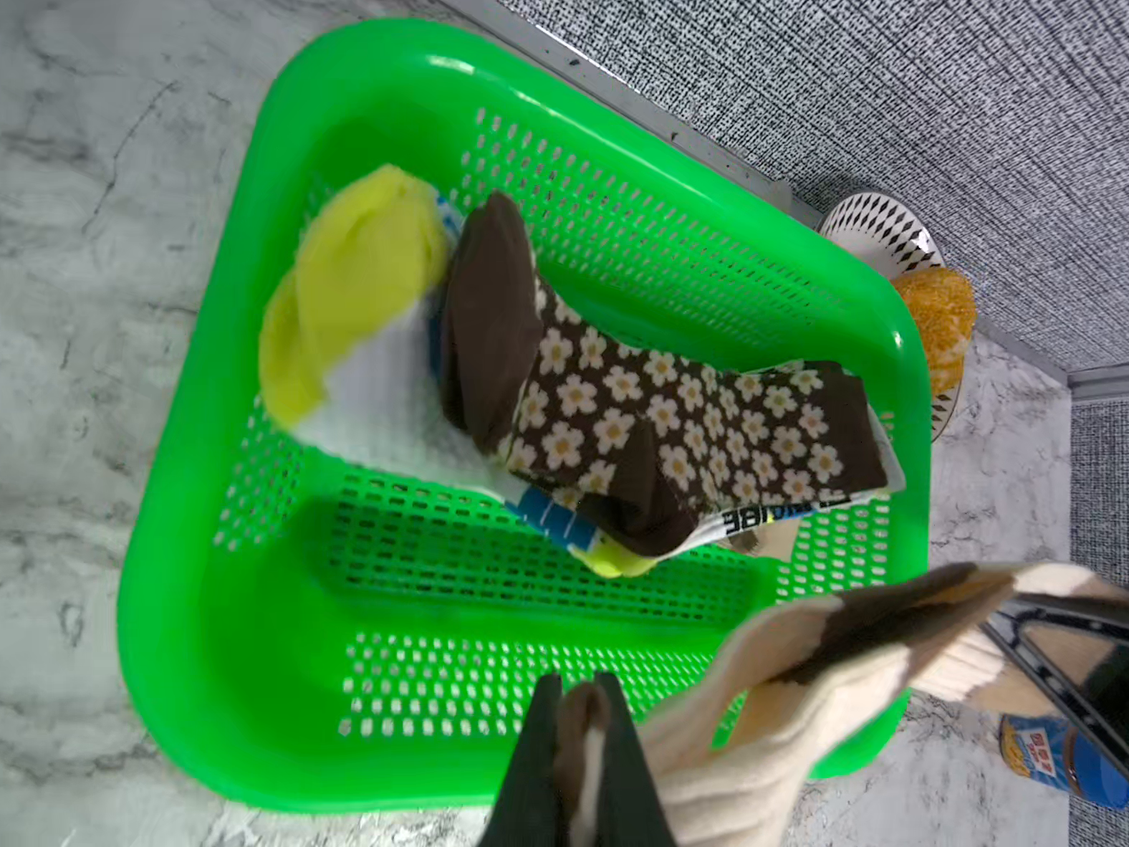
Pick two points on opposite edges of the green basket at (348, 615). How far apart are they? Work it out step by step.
True size ≈ 26.5 cm
Edges: (452, 804), (654, 138)
Apparent size = √((654 − 452)² + (804 − 138)²) = 696 px
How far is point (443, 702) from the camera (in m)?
0.19
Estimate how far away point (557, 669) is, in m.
0.24
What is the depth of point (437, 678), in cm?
20.5
